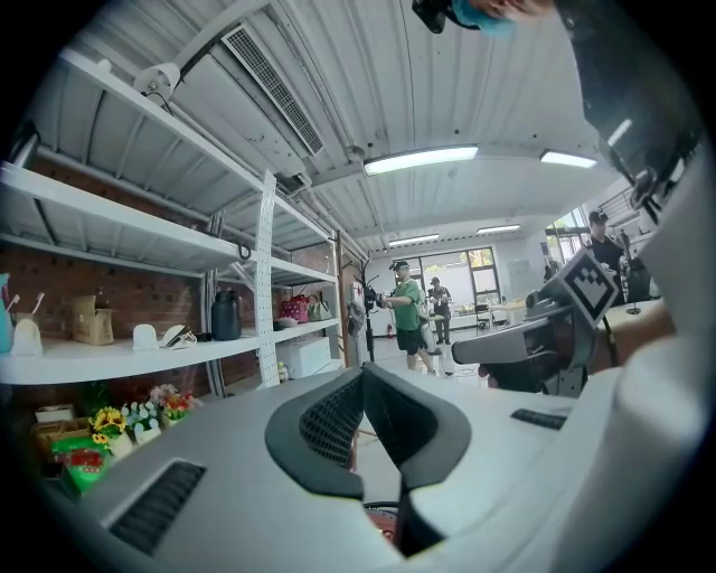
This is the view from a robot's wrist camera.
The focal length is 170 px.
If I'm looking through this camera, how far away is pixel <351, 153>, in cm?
Roughly 129.1 centimetres
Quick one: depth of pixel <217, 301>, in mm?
Roughly 601 millimetres
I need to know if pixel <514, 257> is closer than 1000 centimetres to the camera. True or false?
True
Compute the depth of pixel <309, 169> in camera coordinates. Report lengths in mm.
Roughly 1837 millimetres
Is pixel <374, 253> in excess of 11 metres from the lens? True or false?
False
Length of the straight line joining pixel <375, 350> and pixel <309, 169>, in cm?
Roughly 378.2 centimetres
